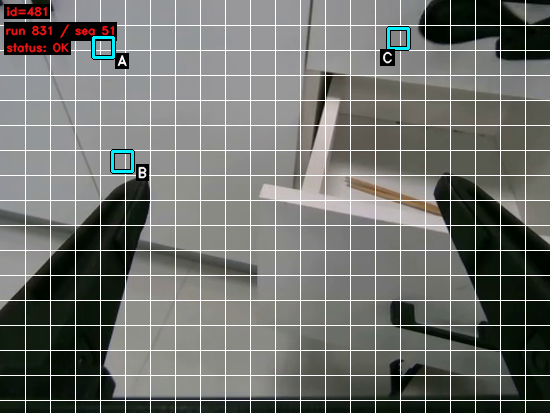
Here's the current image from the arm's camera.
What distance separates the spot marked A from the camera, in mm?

526mm

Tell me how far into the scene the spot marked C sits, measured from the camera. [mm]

437mm

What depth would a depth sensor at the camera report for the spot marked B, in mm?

658mm

